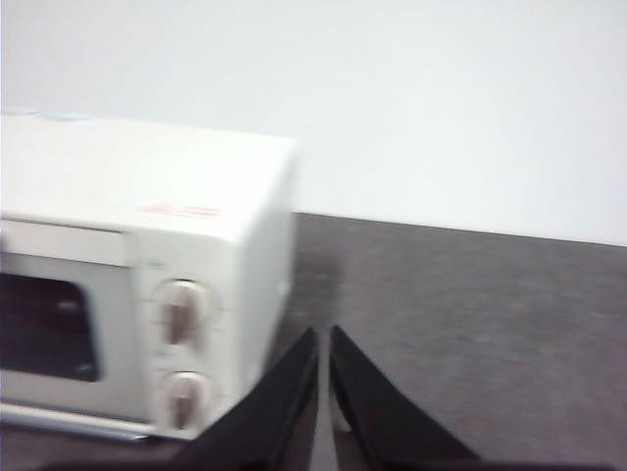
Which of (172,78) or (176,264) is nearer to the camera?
(176,264)

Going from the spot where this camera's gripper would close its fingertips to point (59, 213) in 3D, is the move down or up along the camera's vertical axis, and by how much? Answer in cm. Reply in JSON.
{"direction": "up", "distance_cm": 4.2}

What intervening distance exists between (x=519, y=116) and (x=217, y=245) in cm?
56.8

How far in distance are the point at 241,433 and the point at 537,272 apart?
65.8 cm

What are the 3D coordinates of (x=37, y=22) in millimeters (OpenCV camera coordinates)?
(-417, -312, 647)

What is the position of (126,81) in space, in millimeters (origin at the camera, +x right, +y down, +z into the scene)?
(-297, -233, 678)

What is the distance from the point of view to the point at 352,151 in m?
0.701

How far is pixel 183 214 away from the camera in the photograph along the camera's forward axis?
0.873 ft

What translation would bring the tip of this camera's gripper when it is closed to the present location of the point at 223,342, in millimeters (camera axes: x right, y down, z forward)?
(-63, 40, 160)

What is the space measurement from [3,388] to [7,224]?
0.514 ft

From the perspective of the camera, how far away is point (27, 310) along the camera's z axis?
11.66 inches

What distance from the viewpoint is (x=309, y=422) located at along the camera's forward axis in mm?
99

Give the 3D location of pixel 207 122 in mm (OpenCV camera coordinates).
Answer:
(-180, -177, 697)

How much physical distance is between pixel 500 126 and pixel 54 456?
0.665 m

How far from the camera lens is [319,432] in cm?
37.8

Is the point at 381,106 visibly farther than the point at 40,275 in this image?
Yes

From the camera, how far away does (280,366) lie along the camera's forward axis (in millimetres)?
96

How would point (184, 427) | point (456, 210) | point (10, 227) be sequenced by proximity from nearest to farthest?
1. point (10, 227)
2. point (184, 427)
3. point (456, 210)

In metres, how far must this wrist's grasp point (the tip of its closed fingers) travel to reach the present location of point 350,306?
0.418

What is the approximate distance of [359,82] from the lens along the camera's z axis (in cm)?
65.1

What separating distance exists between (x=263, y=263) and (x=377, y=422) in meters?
0.252

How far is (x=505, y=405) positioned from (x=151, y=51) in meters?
0.648

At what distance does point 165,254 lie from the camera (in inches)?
10.08

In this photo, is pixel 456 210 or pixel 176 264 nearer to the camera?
pixel 176 264

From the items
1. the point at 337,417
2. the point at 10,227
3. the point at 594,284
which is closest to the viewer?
the point at 337,417

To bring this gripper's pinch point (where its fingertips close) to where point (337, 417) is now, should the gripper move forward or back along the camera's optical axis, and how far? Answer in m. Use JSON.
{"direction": "back", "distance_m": 0.023}

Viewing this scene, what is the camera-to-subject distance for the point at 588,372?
468mm
